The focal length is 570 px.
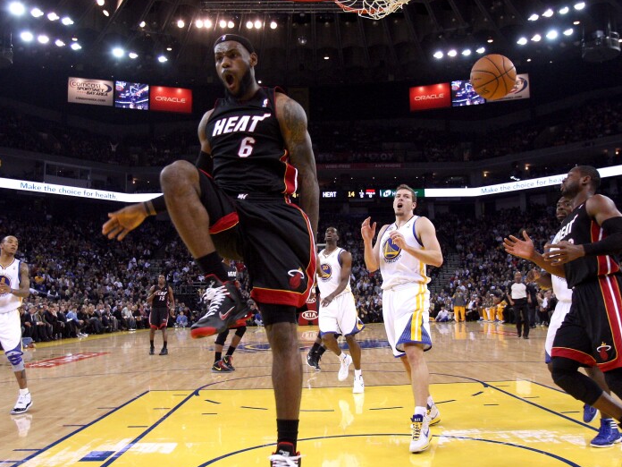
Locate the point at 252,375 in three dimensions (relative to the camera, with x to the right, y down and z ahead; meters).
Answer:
(-0.93, 2.25, 9.00)

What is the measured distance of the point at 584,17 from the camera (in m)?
24.0

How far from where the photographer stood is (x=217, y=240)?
9.19ft

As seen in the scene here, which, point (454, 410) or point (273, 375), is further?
point (454, 410)

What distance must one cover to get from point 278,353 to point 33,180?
32161mm

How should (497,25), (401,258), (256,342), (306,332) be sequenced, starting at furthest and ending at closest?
1. (497,25)
2. (306,332)
3. (256,342)
4. (401,258)

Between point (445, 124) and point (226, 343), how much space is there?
27.7 metres

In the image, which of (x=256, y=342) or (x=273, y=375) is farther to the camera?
(x=256, y=342)

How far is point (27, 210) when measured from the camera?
33.2 metres

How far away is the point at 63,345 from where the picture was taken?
16.5 meters

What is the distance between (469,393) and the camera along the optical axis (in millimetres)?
6842

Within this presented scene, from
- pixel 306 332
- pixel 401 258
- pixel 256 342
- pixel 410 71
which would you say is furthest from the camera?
pixel 410 71

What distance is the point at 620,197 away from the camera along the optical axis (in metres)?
31.4

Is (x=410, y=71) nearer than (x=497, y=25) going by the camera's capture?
No

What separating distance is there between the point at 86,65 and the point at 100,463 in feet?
103

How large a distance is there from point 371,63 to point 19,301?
85.4ft

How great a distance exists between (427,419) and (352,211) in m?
34.7

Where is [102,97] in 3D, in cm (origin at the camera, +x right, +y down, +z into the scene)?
(-1177, -764, 3259)

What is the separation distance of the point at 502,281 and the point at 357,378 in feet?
72.2

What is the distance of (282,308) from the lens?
2781 millimetres

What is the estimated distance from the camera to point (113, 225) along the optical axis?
2817 mm

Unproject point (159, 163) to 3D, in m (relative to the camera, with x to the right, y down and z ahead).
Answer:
(-9.43, -4.36, 35.78)

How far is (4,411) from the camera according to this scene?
6.51 m
